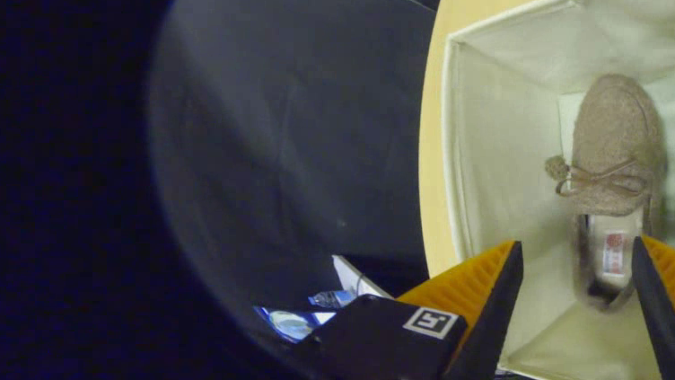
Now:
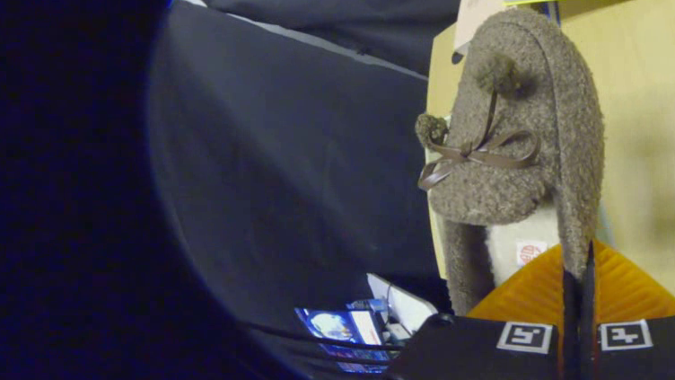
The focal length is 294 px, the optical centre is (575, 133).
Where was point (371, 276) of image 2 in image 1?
[336, 259]
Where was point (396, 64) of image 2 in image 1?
out of view
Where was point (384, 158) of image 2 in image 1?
[363, 108]
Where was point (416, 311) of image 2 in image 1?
hidden
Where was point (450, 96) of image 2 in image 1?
[471, 20]
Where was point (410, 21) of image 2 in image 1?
out of view
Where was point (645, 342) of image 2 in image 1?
on the gripper
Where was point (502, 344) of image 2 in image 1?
on the gripper
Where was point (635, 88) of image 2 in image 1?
out of view
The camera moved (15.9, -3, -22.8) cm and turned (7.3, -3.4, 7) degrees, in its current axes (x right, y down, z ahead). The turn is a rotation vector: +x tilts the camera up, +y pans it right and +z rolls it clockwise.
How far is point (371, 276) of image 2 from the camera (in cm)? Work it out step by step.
Same point in image 1: (336, 259)
Lens distortion: too large to triangulate
Depth ≈ 74.0 cm
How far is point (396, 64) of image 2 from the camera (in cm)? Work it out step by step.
Same point in image 1: out of view, so can't triangulate
Depth ≈ 98.9 cm
